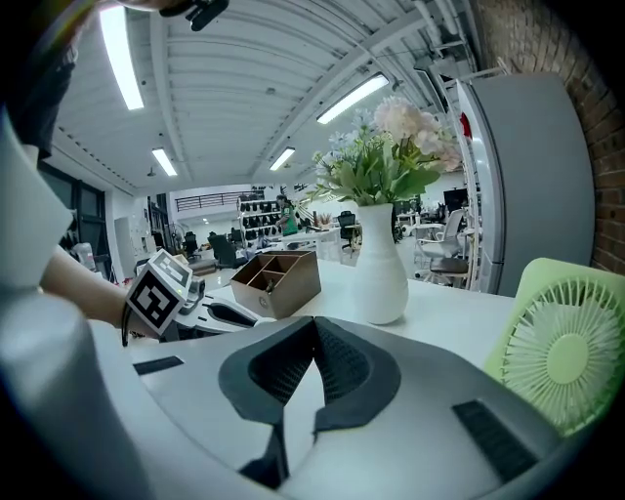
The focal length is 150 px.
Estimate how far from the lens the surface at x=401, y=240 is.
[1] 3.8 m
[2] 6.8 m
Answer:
1
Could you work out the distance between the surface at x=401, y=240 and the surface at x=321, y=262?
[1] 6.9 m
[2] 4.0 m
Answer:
2
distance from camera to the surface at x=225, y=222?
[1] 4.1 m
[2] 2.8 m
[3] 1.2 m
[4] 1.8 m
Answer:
1
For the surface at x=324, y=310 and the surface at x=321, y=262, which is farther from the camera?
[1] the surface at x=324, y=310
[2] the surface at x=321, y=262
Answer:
2
